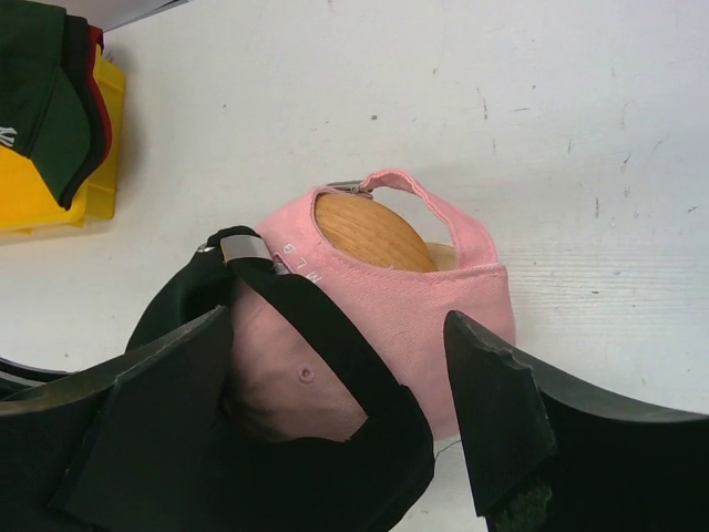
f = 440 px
| nearer to lens (point <429, 70> / point <421, 457>) | Point <421, 457> |
| the pink cap at <421, 299> or point <691, 290> in front | The pink cap at <421, 299> |
| depth excess of point <339, 112> over point <506, 318> | 27 centimetres |
| point <506, 318> → the pink cap at <421, 299> length | 4 centimetres |
| point <389, 23> vs point <51, 331> closest | Point <389, 23> |
| distance from point <51, 331> to point <421, 457> | 65 centimetres |
